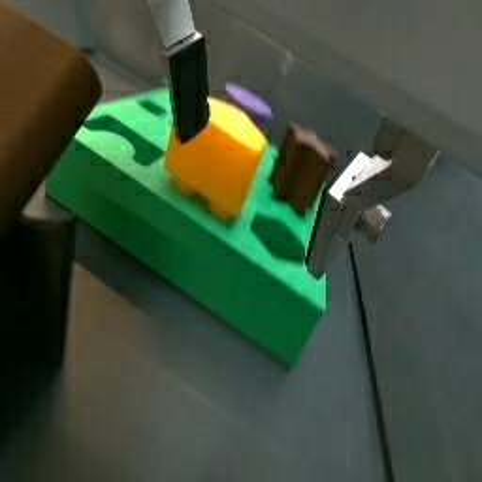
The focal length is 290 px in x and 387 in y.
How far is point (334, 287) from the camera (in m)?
0.335
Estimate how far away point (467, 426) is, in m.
0.192
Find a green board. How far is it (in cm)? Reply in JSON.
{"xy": [249, 270], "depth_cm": 21.0}
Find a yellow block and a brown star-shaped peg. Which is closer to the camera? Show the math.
Yellow block: at (219, 164), depth: about 20.4 cm
Brown star-shaped peg: at (305, 162), depth: about 27.6 cm
Compare the depths: 20.4 < 27.6
Closer to the camera: yellow block
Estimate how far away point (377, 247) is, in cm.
38.6
